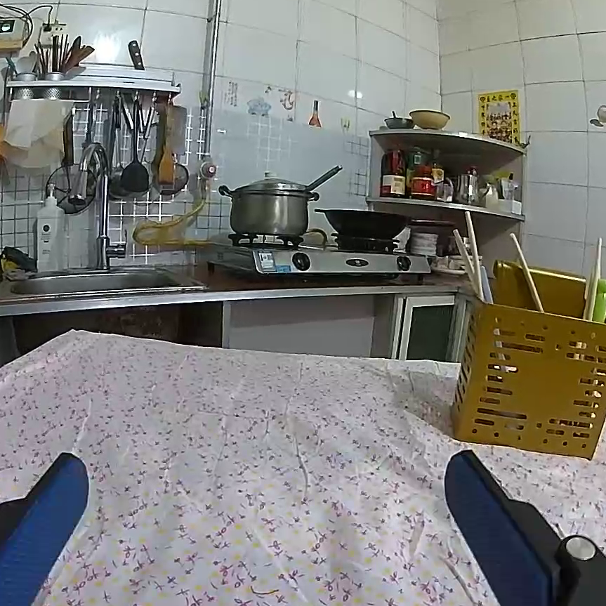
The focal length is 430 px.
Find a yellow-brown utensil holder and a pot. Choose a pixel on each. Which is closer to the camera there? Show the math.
Yellow-brown utensil holder: pixel (538, 378), depth ≈ 32.9 cm
Pot: pixel (265, 206), depth ≈ 124.4 cm
Comparison: 32.9 < 124.4
Closer: yellow-brown utensil holder
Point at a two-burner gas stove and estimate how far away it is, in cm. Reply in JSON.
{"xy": [246, 254], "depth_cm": 116.9}
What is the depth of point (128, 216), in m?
1.365
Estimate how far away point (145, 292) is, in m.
0.968
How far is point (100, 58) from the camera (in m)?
1.208
